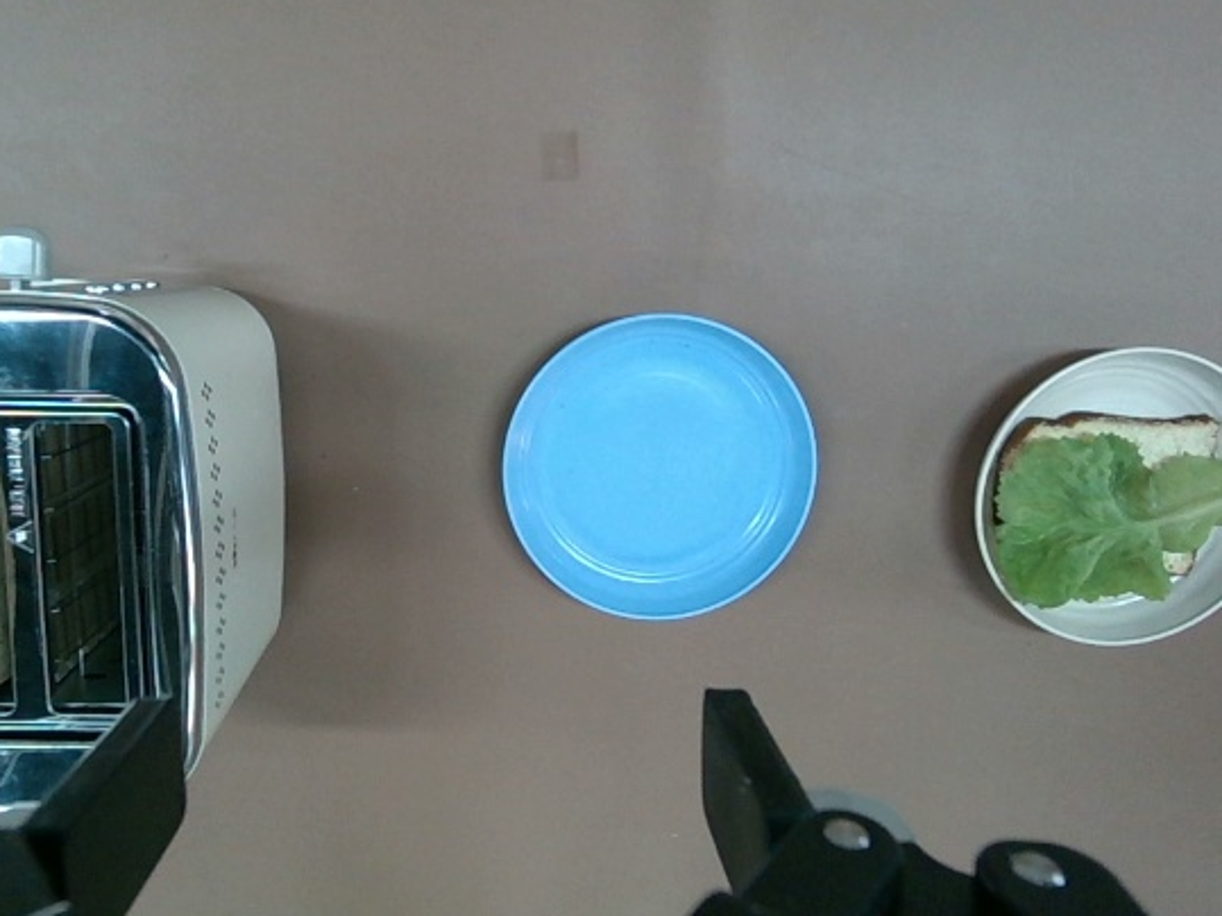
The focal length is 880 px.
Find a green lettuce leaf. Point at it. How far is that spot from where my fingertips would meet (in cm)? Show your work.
Where the fingertips would meet: pixel (448, 713), depth: about 16.4 cm
Green lettuce leaf: pixel (1093, 518), depth: about 55.3 cm
Forward = object depth - fingertip depth = 55.3 - 16.4 = 38.9 cm
Right of the fingertips: about 38.6 cm
Down from the fingertips: about 2.5 cm
Straight-line distance = sqrt(forward^2 + right^2 + down^2) = sqrt(38.9^2 + 38.6^2 + 2.5^2) = 54.9 cm
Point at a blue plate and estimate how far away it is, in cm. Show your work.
Position in the image: (660, 463)
Edges: (504, 467), (817, 467)
Span in pixels = 817 - 504 = 313 px
Physical span: about 20.0 cm
Distance from the camera = focal length * physical span / span in pixels = 880 * 20.0 / 313 = 56.2 cm
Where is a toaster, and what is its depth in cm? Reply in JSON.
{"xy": [121, 400], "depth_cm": 38.3}
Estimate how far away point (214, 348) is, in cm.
44.0
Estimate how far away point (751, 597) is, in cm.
59.0
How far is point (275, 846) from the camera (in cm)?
61.5
